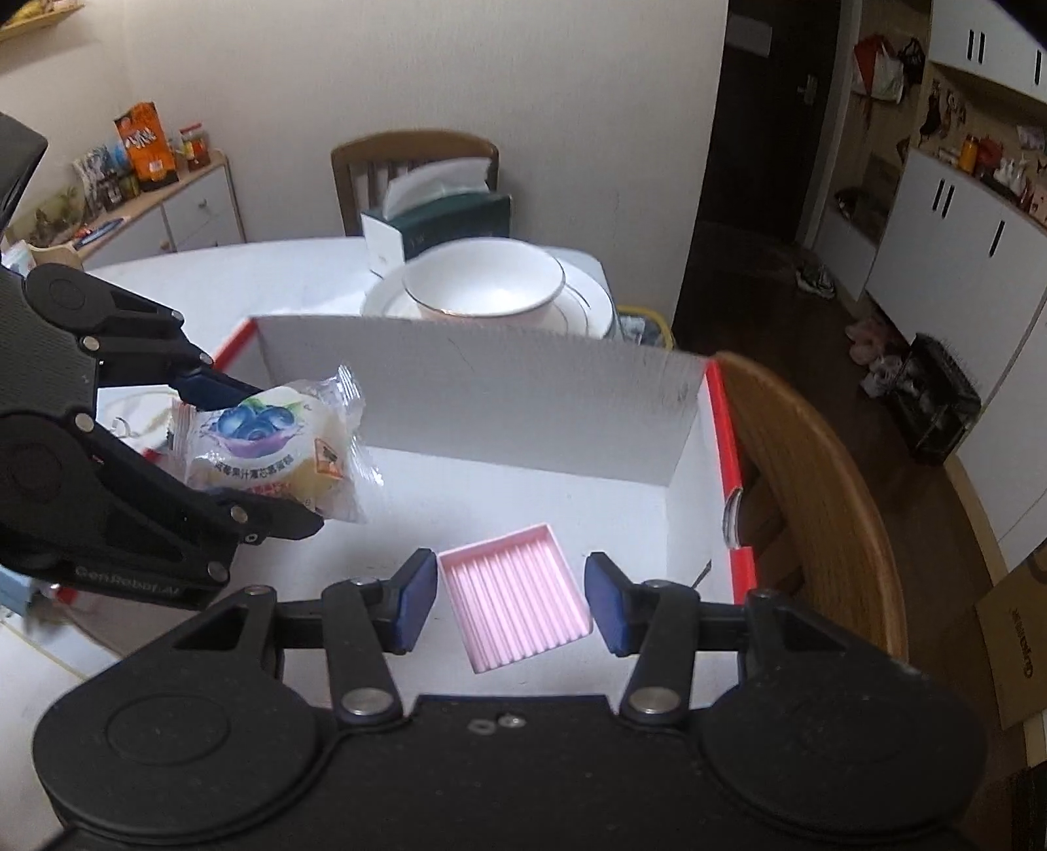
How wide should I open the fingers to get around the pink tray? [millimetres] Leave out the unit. 38
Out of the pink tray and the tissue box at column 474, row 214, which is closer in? pink tray
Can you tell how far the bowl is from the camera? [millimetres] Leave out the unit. 366
